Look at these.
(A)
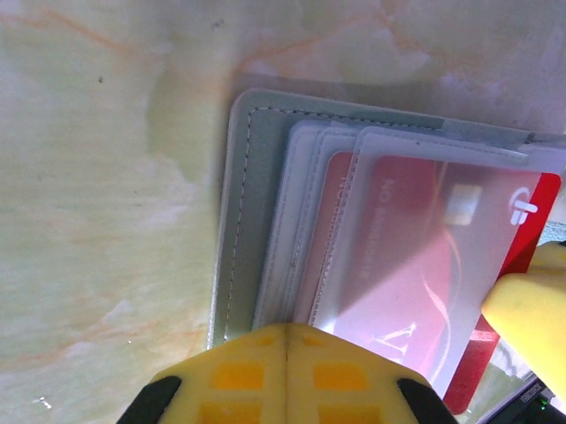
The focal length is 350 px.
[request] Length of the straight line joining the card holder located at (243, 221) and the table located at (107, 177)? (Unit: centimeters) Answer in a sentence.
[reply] In the real scene, the card holder located at (243, 221) and the table located at (107, 177) are separated by 2.9 cm, point to point.
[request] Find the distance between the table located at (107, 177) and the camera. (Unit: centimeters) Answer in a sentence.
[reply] Along the camera's viewing axis, the table located at (107, 177) is 6.1 cm out.
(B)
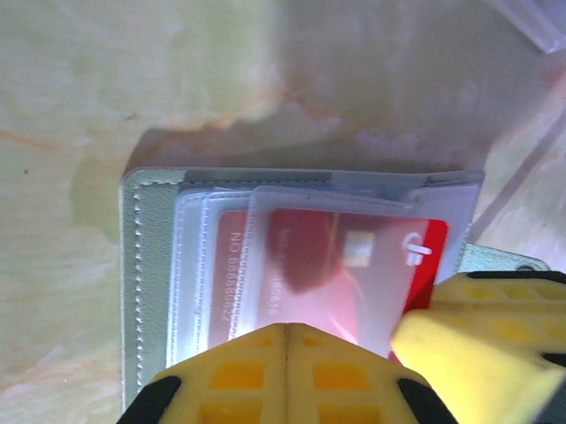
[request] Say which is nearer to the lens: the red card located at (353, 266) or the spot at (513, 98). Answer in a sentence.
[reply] From the camera's viewpoint, the closer of the red card located at (353, 266) and the spot at (513, 98) is the red card located at (353, 266).
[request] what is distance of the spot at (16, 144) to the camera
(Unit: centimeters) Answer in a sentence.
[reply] The distance from the camera to the spot at (16, 144) is 6.4 cm.
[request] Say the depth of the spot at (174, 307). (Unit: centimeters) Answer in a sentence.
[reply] Measured from the camera, the spot at (174, 307) is 9.1 cm away.
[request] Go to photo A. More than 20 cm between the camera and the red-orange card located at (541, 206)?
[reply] nope
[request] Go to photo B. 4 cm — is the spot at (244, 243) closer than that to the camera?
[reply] nope
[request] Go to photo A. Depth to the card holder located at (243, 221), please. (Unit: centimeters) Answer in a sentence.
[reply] The card holder located at (243, 221) sits 7.8 cm from the camera.
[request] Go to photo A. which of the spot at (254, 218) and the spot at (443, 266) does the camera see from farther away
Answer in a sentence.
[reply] From the camera's viewpoint, the farther of the spot at (254, 218) and the spot at (443, 266) is the spot at (443, 266).
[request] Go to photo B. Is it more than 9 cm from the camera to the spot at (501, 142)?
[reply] yep
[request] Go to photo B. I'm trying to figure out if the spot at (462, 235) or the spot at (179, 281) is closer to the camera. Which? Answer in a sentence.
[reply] Between the spot at (462, 235) and the spot at (179, 281), the one closer to the camera is the spot at (179, 281).
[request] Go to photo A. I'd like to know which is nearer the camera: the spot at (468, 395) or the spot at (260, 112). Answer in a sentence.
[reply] Of the spot at (468, 395) and the spot at (260, 112), the shallower in depth is the spot at (260, 112).
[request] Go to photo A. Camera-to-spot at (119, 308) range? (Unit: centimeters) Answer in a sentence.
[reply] The spot at (119, 308) is at a depth of 7.2 cm.
